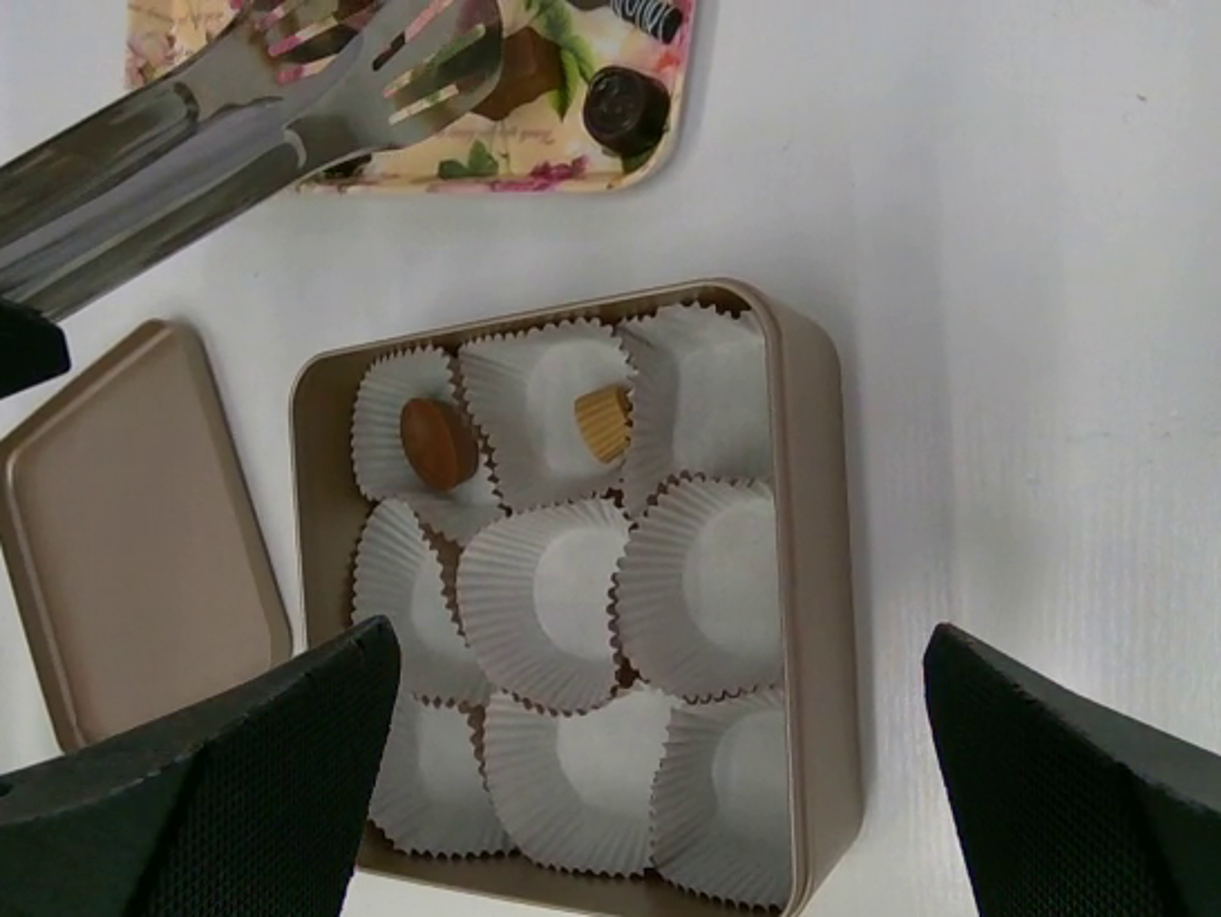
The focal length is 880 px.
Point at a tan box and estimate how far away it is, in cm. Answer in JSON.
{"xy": [808, 419], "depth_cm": 24.9}
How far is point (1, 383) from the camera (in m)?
0.204
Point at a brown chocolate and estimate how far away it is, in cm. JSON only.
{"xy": [439, 446], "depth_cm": 32.8}
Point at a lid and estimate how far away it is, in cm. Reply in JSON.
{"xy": [137, 558], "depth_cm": 44.4}
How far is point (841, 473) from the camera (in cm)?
27.3
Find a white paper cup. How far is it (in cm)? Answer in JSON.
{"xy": [698, 580], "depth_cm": 29.9}
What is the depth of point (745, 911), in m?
0.258
